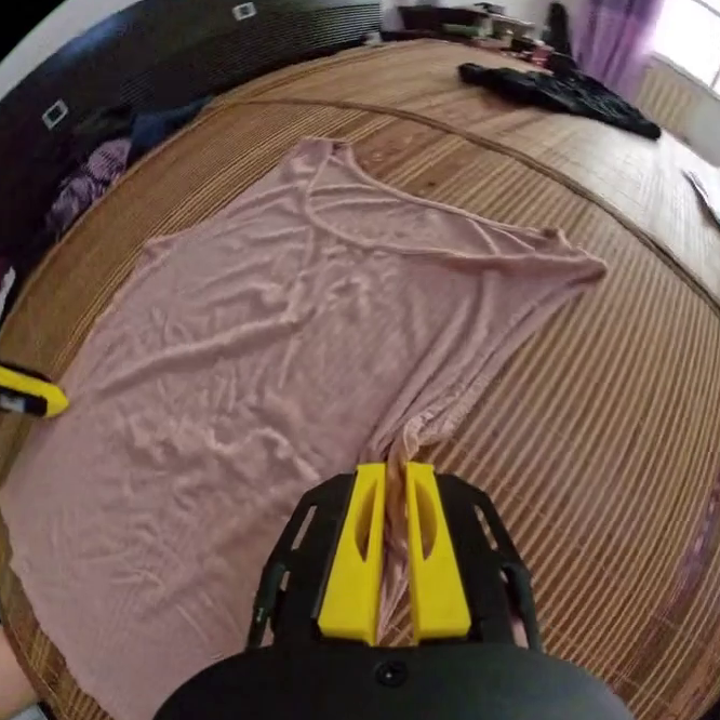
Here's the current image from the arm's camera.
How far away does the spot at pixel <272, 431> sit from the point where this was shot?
28.2 cm
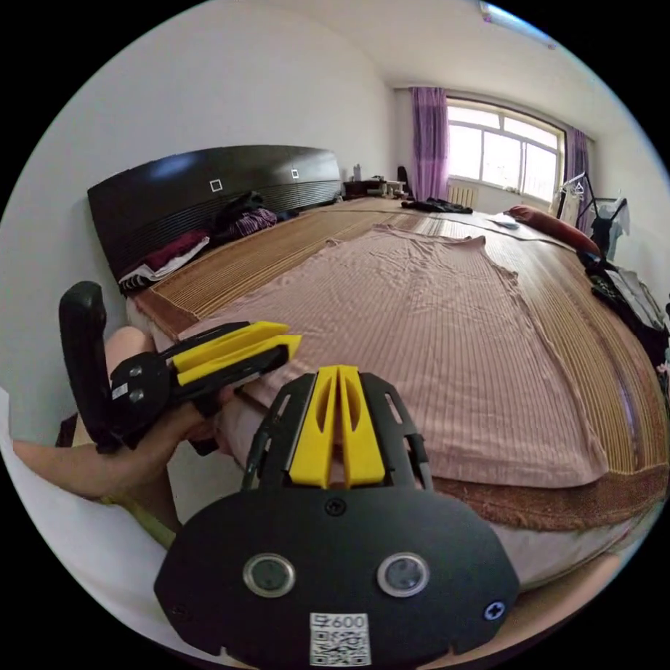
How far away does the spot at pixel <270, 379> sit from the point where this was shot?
21.3 cm
